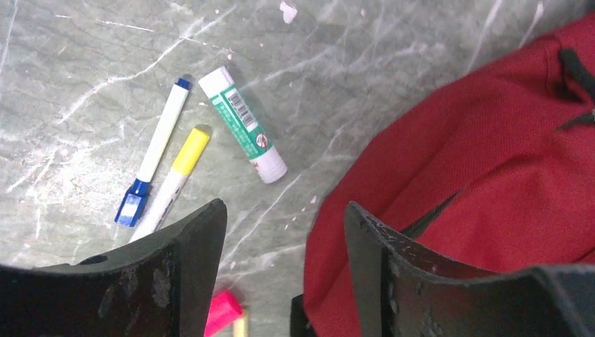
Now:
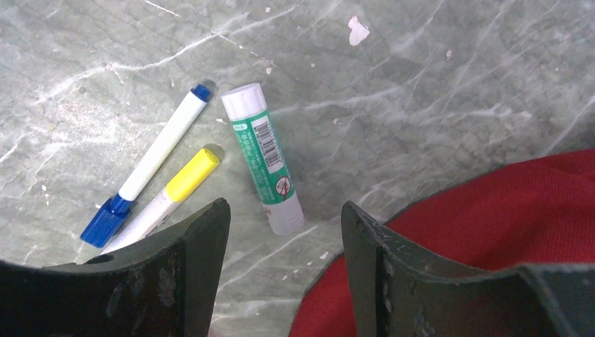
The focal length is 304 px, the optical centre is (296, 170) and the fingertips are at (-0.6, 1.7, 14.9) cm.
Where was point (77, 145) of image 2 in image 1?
[97, 148]
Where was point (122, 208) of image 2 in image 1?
[142, 189]
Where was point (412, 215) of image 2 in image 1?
[375, 149]
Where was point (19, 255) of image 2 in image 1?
[68, 251]
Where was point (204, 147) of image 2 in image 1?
[195, 127]
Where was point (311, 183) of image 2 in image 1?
[286, 139]
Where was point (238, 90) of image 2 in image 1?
[209, 73]
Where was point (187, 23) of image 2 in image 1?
[160, 35]
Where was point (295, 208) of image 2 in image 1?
[277, 158]
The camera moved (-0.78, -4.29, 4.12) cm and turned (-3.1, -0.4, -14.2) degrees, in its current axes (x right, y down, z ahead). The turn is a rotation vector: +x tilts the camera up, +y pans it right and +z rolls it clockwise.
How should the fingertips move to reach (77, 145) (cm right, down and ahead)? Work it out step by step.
Match in image 1: (97, 148)
Lens distortion: small
Without the rotation = (97, 148) rotated by (3.1, 0.4, 14.2) degrees = (112, 83)
Disparity in y = 83 - 145 = -62 px
Pixels from centre = 83 - 170 = -87 px
Depth = (focal length * move down - pixels from centre * move ahead) / disparity = (304 * (-4.29) - (-87) * 4.12) / (-62) = (-1304.16 - (-358.44)) / (-62) = -945.72 / (-62) = 15.3 cm
Right of the camera: about -11.2 cm
Down from the camera: about -1.3 cm
From the fingertips = (right, down, depth) - fingertips = (-11.2, -1.3, 15.3) - (-0.6, 1.7, 14.9) = (-10.6, -3.0, 0.4) cm
Would closing now pinch that exact spot? no
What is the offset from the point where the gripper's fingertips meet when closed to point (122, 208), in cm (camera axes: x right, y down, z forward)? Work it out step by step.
Match in image 1: (142, 189)
Lens distortion: small
Without the rotation = (142, 189) rotated by (3.1, 0.4, 14.2) degrees = (146, 135)
Disparity in y = 135 - 208 = -73 px
Pixels from centre = 135 - 170 = -35 px
Depth = (focal length * move down - pixels from centre * move ahead) / disparity = (304 * (-4.29) - (-35) * 4.12) / (-73) = (-1304.16 - (-144.2)) / (-73) = -1159.96 / (-73) = 15.9 cm
Right of the camera = (x - centre x) * depth / focal length = (122 - 296) * 15.9 / 304 = -9.1 cm
Down from the camera = (y - centre y) * depth / focal length = (208 - 170) * 15.9 / 304 = 2.0 cm
From the fingertips = (right, down, depth) - fingertips = (-9.1, 2.0, 15.9) - (-0.6, 1.7, 14.9) = (-8.5, 0.3, 1.0) cm
Would closing now pinch that exact spot? no
